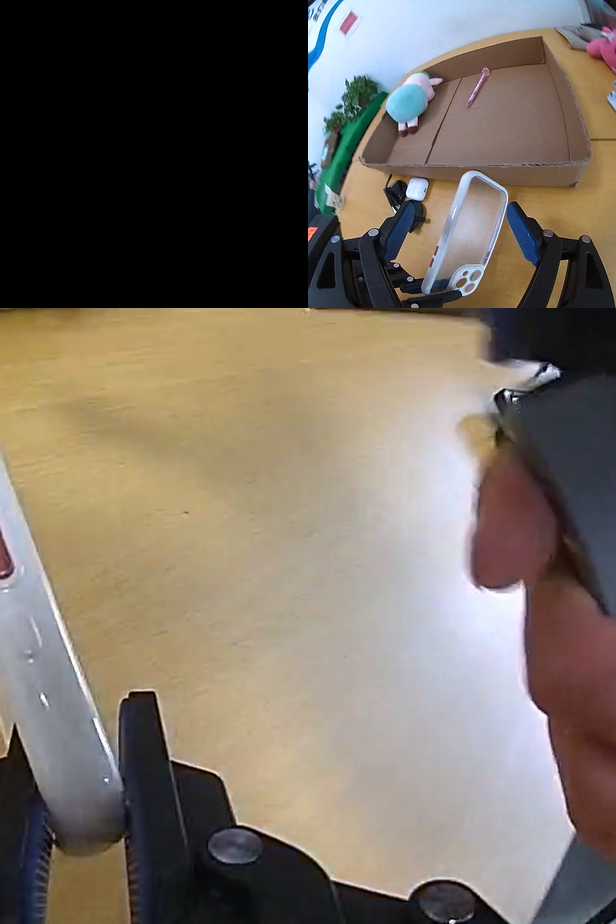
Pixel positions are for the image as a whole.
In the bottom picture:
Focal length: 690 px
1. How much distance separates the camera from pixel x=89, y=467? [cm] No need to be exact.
It's about 21 centimeters away.
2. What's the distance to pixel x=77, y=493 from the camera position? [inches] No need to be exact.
8 inches, roughly.
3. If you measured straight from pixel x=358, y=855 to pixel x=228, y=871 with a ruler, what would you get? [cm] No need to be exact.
~16 centimeters
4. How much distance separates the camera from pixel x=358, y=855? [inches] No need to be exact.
About 9 inches from the camera.
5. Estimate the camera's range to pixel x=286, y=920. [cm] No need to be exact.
Estimated at 7 centimeters.
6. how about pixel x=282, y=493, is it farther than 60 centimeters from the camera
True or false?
False.
